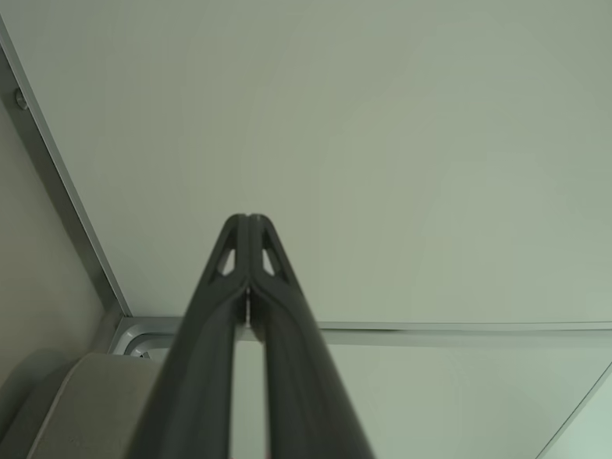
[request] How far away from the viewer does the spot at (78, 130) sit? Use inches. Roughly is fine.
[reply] 22in
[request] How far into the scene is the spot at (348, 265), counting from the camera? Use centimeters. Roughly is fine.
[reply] 77cm
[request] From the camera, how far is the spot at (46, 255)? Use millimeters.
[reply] 660mm
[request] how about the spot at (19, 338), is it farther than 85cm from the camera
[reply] no
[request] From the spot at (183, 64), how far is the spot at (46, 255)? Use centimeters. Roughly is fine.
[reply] 46cm
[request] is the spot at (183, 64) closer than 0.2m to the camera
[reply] no
